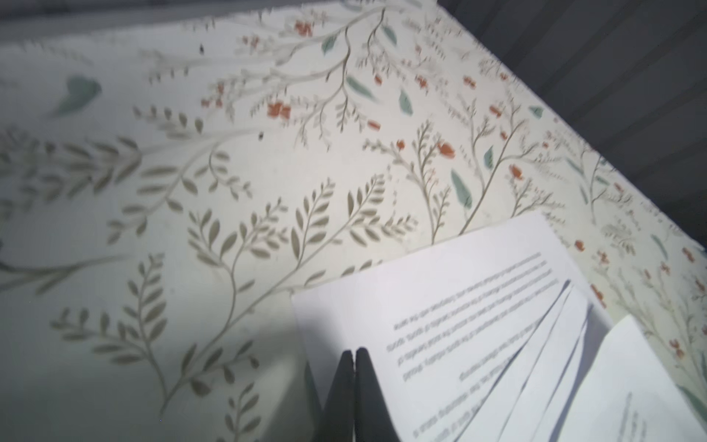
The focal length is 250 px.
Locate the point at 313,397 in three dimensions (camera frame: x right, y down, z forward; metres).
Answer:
(-0.016, 0.065, 0.097)

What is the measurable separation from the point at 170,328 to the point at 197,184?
2.34 inches

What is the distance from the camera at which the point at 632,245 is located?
0.767 feet

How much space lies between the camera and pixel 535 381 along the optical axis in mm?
134

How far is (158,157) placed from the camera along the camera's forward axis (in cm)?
11.6

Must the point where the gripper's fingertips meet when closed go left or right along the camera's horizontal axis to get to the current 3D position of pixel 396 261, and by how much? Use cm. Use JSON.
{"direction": "right", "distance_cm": 2.4}

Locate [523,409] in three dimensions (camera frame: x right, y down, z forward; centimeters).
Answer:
(8.6, 8.9, 12.5)

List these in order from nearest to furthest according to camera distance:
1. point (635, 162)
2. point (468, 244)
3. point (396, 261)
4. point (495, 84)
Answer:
point (396, 261)
point (468, 244)
point (495, 84)
point (635, 162)

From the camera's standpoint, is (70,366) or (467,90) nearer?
(70,366)

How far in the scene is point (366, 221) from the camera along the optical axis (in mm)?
141

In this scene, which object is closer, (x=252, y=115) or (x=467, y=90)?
(x=252, y=115)

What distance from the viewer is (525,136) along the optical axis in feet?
0.830

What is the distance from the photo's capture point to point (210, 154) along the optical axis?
0.126 meters

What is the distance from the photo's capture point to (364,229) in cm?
13.9

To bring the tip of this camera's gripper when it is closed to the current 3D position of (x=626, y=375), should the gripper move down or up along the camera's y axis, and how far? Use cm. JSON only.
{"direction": "down", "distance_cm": 4.2}

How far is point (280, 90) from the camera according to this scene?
0.530 ft

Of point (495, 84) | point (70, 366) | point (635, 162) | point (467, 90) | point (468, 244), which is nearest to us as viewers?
point (70, 366)

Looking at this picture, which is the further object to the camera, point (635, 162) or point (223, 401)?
point (635, 162)

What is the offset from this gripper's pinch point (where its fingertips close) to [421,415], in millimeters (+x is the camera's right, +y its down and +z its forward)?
(30, 28, 14)

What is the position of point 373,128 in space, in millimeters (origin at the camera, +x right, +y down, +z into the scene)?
(14, -62, 178)

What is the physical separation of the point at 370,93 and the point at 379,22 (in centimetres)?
10.7

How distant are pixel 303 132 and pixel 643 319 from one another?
0.286m

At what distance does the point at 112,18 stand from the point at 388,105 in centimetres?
18.0

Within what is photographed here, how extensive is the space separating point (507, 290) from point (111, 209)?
0.681 ft

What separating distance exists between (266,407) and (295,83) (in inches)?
6.73

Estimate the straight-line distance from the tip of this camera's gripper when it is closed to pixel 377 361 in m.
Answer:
0.022

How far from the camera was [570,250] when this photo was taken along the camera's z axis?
7.76 inches
